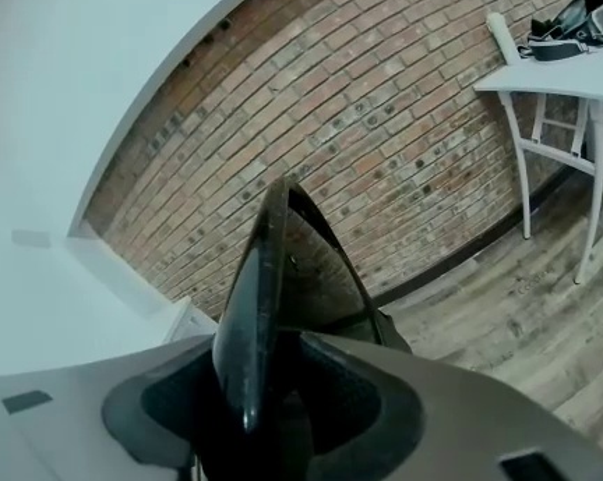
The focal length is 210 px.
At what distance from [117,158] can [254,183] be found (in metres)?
0.637

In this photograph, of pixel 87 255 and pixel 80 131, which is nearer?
pixel 80 131

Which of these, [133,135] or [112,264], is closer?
[133,135]

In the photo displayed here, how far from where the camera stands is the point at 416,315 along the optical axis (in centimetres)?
94.1

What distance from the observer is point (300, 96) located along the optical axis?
0.612 meters

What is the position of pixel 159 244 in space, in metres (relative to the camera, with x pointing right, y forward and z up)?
(-0.701, 0.898, -0.026)

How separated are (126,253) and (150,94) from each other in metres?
0.867

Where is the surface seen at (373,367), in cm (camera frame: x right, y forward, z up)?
(2.8, 7.3, -4.8)

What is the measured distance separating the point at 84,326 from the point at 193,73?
123.8 cm

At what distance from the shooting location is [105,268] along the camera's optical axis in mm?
848

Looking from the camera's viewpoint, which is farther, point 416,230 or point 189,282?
point 189,282

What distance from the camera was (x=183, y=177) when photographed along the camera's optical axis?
0.732 meters

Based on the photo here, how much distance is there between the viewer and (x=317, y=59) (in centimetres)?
55.1

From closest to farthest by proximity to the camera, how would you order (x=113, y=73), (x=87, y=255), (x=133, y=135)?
(x=113, y=73) → (x=133, y=135) → (x=87, y=255)

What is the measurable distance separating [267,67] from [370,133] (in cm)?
41.0

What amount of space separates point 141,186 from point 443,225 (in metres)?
1.340

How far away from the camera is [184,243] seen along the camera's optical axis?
0.895 meters

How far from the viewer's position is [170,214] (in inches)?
31.99

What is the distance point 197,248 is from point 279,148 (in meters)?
0.596

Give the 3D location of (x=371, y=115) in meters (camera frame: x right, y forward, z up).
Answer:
(0.252, 0.648, 0.420)

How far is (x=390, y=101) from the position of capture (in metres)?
0.623

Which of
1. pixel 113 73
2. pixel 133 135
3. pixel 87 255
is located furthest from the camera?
pixel 87 255

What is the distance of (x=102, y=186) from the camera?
2.353ft
